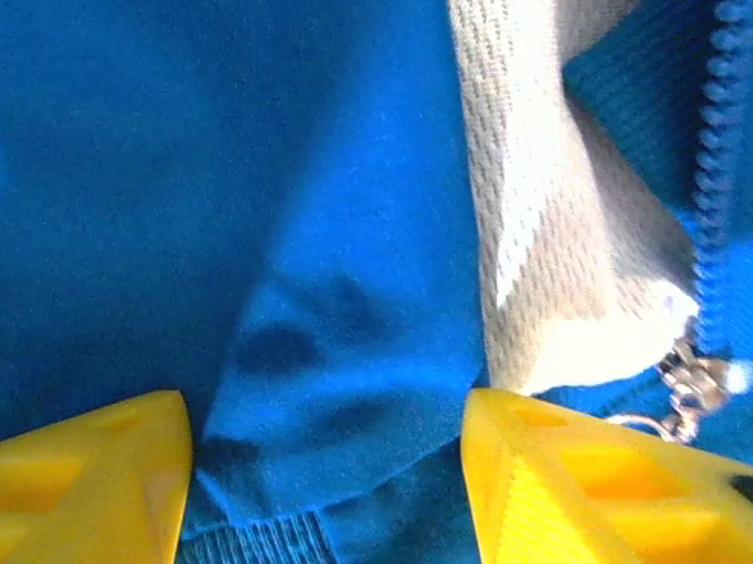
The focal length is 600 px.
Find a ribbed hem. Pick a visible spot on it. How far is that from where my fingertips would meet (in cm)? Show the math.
Where the fingertips would meet: at (324, 420), depth ≈ 9.4 cm
Ribbed hem: at (291, 540), depth ≈ 10.0 cm
Forward = object depth - fingertip depth = 10.0 - 9.4 = 0.6 cm
Right of the fingertips ≈ -0.5 cm
Down from the fingertips ≈ 2.3 cm
Distance = √(forward² + right² + down²) = √(0.6² + (-0.5)² + 2.3²) = 2.4 cm
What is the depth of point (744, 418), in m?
0.117
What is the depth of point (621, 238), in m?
0.094
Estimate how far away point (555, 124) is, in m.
0.085
